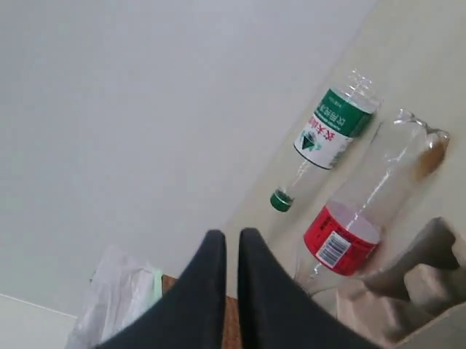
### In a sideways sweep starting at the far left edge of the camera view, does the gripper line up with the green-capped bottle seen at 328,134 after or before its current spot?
after

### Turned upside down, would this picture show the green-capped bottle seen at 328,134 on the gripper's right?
no

